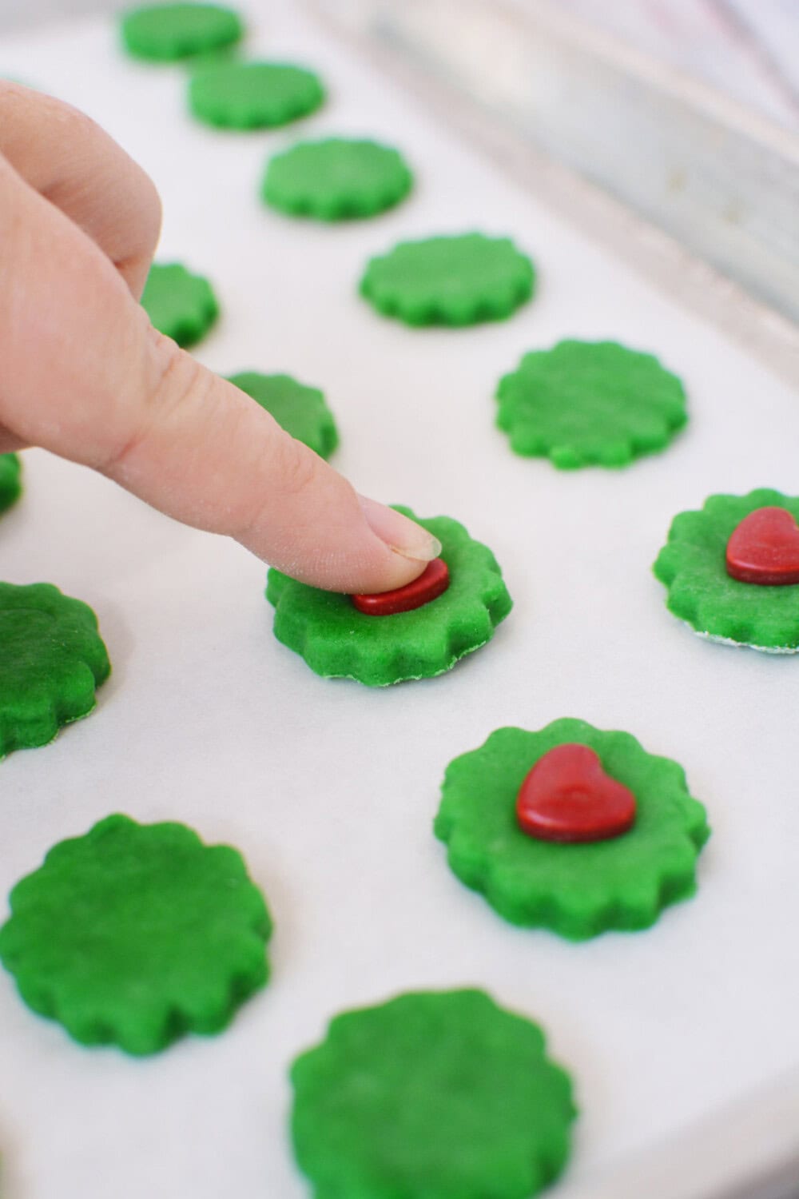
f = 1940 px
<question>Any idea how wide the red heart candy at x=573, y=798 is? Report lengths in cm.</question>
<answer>approx. 1.6 centimetres</answer>
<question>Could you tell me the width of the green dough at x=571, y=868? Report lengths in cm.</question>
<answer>approx. 3.6 centimetres</answer>
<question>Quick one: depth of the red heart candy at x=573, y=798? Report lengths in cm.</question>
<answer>approx. 26.8 centimetres</answer>
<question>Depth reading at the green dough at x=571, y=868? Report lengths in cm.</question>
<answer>approx. 26.3 centimetres</answer>
